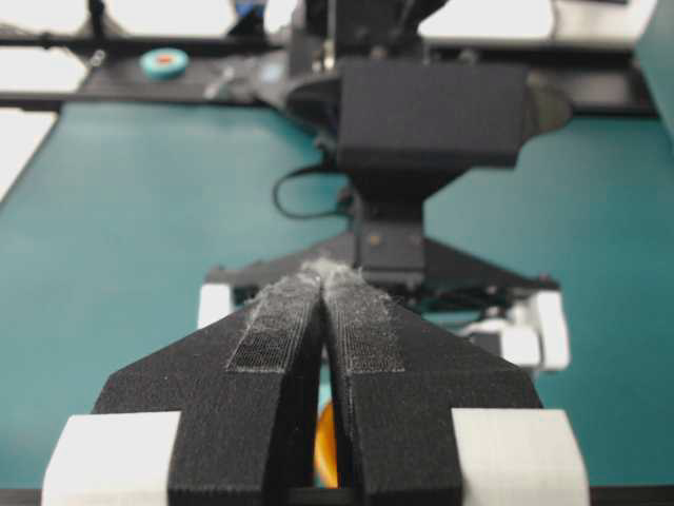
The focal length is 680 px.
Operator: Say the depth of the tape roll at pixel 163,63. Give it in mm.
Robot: 836 millimetres
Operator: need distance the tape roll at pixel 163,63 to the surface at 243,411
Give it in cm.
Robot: 83.9 centimetres
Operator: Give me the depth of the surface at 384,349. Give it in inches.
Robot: 2.9 inches
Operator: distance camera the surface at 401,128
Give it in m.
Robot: 0.208 metres
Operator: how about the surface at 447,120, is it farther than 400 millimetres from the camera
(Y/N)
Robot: N
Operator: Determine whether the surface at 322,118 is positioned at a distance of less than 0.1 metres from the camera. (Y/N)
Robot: N
